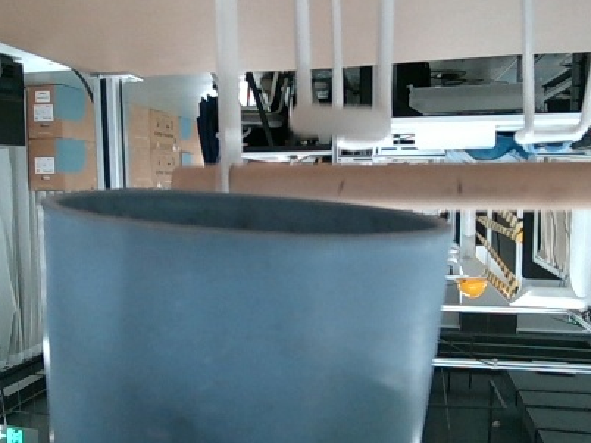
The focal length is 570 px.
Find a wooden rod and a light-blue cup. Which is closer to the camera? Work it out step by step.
Wooden rod: pixel (543, 181), depth ≈ 15.3 cm
Light-blue cup: pixel (234, 398), depth ≈ 8.1 cm
Compare the depths: 8.1 < 15.3
Answer: light-blue cup
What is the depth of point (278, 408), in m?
0.082
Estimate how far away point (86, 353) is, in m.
0.087
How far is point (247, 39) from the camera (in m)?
0.686
